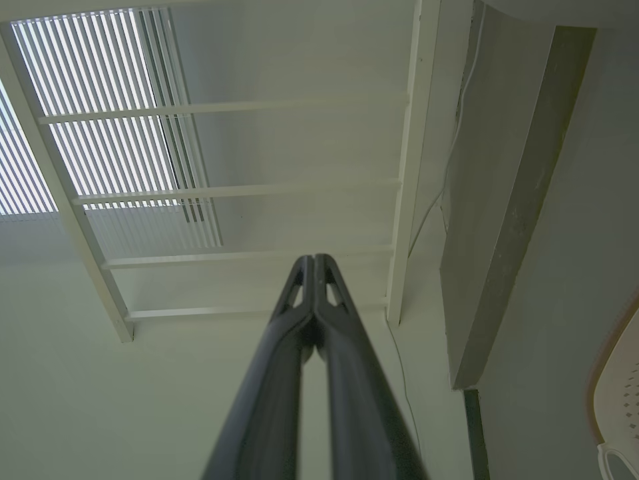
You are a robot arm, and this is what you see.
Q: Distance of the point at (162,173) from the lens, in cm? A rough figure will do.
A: 90 cm
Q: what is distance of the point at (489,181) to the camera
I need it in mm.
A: 751 mm
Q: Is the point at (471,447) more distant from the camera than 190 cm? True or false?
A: false
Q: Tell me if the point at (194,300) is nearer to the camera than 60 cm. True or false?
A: false
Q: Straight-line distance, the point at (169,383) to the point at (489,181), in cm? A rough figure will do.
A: 106 cm
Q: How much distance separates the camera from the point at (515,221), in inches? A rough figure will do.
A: 28 in
